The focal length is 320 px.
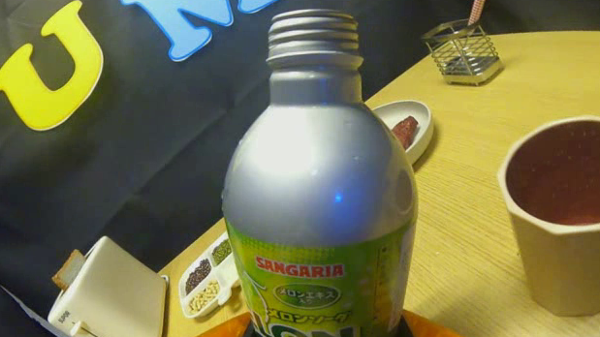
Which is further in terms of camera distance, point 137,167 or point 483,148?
point 137,167

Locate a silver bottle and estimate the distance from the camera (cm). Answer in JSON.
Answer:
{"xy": [320, 199], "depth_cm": 7.9}

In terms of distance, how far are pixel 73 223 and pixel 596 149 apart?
88.1 centimetres

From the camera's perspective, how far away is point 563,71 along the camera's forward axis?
0.34 m

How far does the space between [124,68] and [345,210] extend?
718 mm

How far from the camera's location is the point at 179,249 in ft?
2.29

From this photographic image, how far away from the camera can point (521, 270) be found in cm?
17.7

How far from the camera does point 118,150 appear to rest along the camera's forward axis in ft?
2.06

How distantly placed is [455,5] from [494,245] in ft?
2.82

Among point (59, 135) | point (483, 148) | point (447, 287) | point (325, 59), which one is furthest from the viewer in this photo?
point (59, 135)

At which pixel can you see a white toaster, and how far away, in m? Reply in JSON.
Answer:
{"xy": [110, 305], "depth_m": 0.332}

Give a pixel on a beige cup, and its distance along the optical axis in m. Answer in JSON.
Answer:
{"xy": [577, 228], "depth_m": 0.085}

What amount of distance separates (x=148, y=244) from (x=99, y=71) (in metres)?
0.48

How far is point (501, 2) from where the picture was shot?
59.3 cm

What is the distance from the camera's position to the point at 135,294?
0.40 meters

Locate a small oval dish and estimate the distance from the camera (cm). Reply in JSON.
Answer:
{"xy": [407, 126], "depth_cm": 42.3}

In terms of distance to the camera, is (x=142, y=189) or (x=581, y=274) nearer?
(x=581, y=274)

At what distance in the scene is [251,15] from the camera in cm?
66.4

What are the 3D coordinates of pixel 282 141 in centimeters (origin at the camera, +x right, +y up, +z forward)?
(-0.5, 0.8, 8.6)

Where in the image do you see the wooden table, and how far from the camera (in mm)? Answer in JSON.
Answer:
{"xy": [572, 73], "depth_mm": 319}

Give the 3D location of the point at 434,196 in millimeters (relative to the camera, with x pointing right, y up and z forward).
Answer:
(140, -32, 309)

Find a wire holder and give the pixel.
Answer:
(462, 52)

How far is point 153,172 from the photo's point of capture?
659mm
